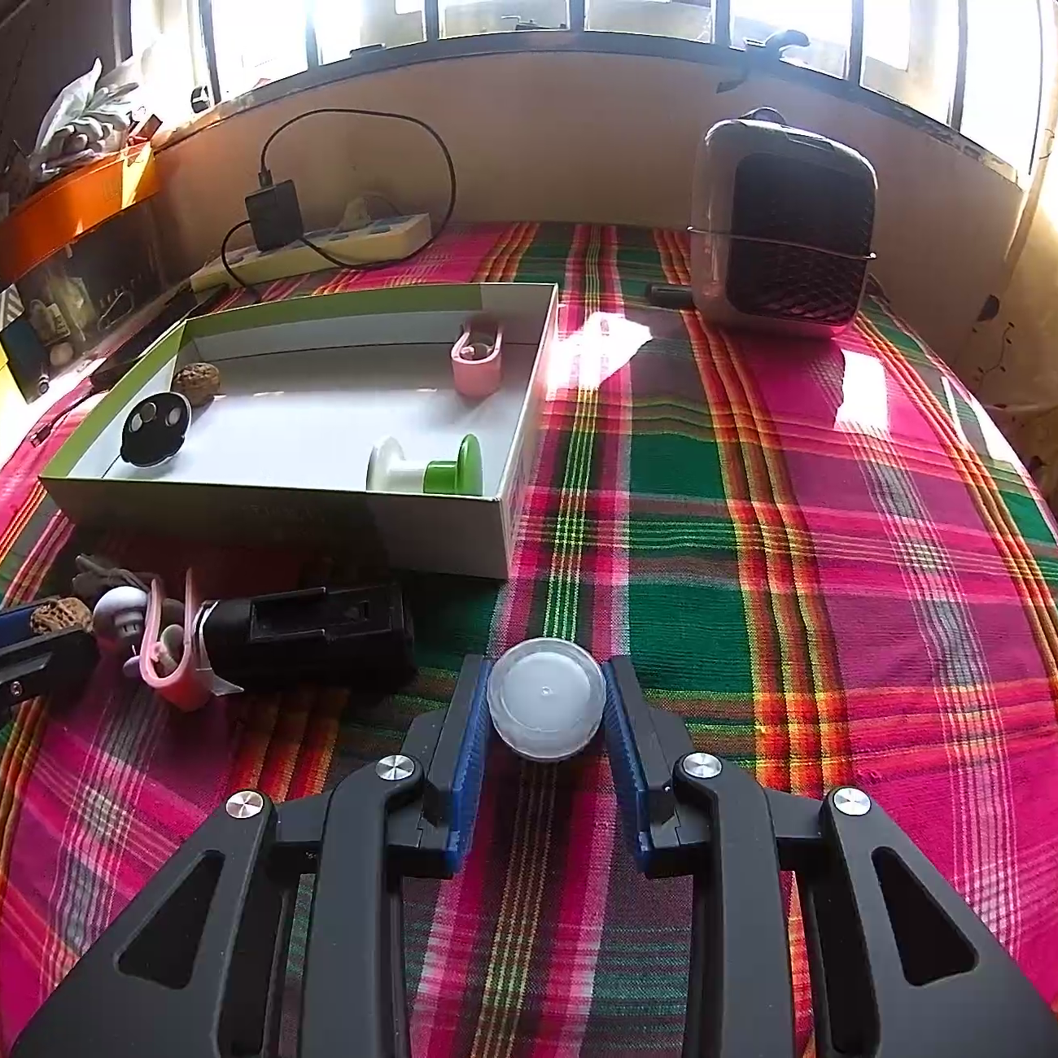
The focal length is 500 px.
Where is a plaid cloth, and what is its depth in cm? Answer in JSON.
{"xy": [827, 567], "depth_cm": 15.4}
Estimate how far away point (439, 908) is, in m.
0.09
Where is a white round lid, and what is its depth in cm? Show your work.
Position in the image: (546, 688)
Endpoints: (546, 638), (546, 761)
Apparent size = 761 − 638 = 123 px
True size ≈ 2.9 cm
Depth = focal length × true size ÷ apparent size = 500 × 2.9 ÷ 123 = 11.8 cm
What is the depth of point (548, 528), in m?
0.17
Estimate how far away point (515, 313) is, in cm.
22.8
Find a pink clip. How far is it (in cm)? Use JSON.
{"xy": [478, 365], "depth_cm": 20.2}
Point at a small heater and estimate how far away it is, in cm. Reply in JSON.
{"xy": [781, 233], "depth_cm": 20.8}
